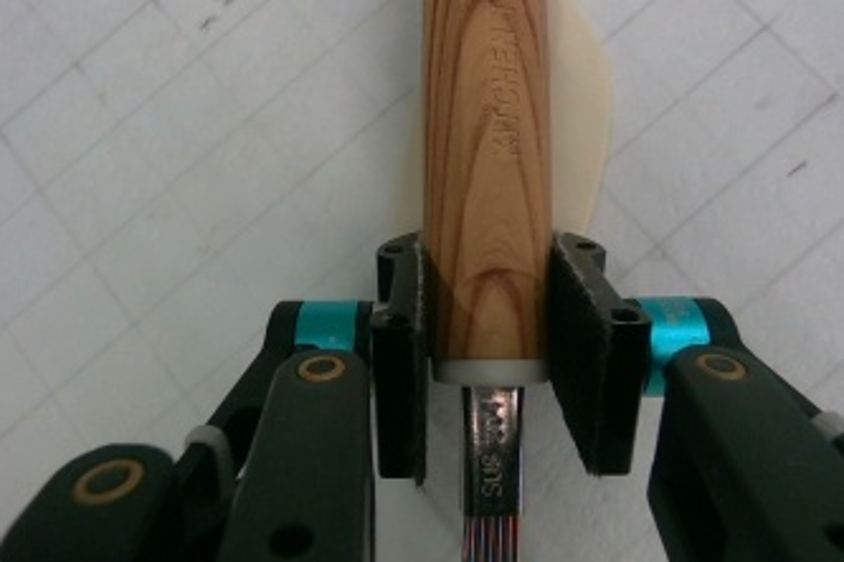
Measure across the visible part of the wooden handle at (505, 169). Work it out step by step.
Physical size ≈ 1.8 cm
Opposite edges: (427, 169), (548, 169)
Apparent size = 548 − 427 = 121 px
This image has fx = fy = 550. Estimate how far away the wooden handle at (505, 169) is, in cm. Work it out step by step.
Distance = focal length × physical size ÷ apparent size = 550 × 1.8 ÷ 121 = 8.2 cm
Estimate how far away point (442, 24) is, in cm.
8.5
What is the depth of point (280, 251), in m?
0.12
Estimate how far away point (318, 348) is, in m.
0.07
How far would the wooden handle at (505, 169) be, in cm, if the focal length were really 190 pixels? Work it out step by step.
Distance = focal length × physical size ÷ apparent size = 190 × 1.8 ÷ 121 = 2.8 cm
